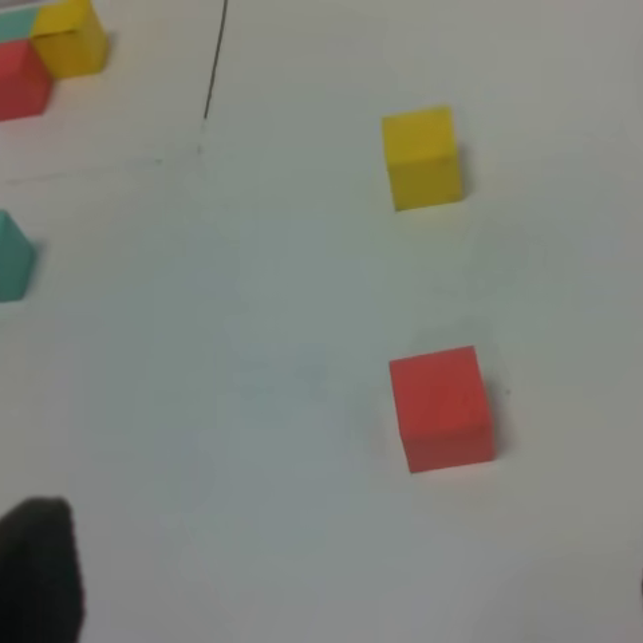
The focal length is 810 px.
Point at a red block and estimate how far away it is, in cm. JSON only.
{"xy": [440, 394], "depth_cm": 36.9}
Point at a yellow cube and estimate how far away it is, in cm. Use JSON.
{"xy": [422, 153], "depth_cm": 45.6}
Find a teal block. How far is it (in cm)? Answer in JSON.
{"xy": [11, 26], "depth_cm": 61.2}
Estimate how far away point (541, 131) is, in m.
0.51
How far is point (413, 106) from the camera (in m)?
0.55
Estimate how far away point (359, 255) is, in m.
0.47
